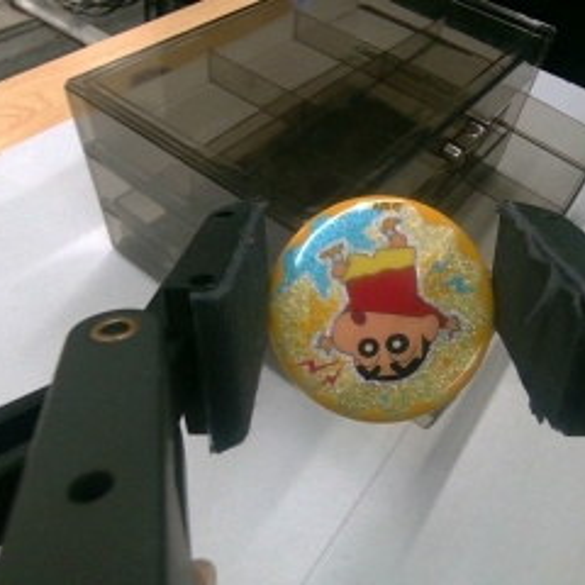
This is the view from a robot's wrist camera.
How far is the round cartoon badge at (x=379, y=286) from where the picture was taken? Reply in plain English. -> The round cartoon badge at (x=379, y=286) sits 9.3 cm from the camera.
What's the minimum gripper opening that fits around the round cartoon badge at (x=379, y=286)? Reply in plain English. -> The breadth of the round cartoon badge at (x=379, y=286) is about 3.8 cm.
